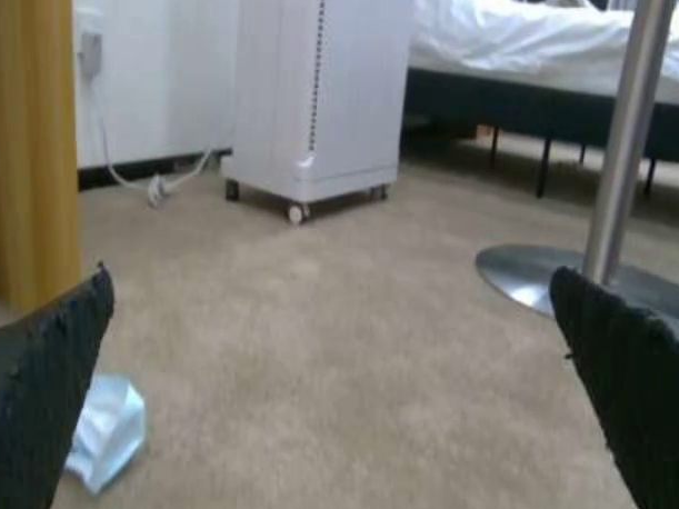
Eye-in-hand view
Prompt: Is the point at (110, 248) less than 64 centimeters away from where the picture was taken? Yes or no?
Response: No.

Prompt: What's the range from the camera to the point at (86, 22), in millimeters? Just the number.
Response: 1452

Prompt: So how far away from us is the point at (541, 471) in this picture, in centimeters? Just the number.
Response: 67.6

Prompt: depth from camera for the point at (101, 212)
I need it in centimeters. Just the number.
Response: 135.4

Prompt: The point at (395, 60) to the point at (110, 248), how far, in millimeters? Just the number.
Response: 976

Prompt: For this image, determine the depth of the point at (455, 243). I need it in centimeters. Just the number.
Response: 152.3

